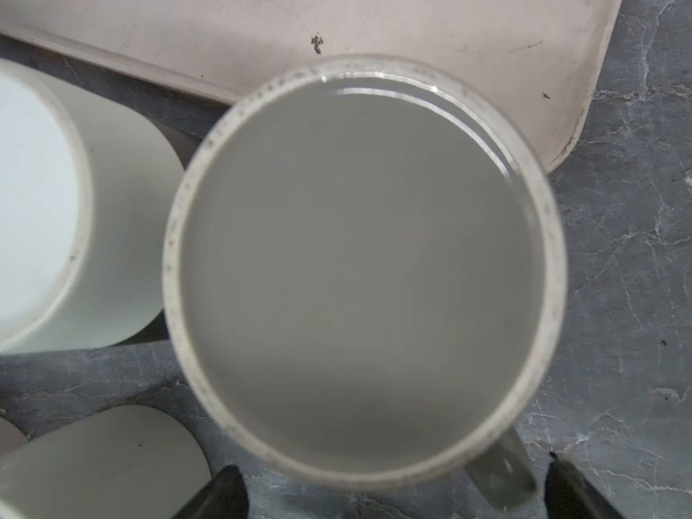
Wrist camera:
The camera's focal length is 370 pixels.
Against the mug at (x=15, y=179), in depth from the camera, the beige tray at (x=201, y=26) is farther.
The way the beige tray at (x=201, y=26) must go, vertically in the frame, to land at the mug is down.
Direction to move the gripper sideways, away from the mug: right.
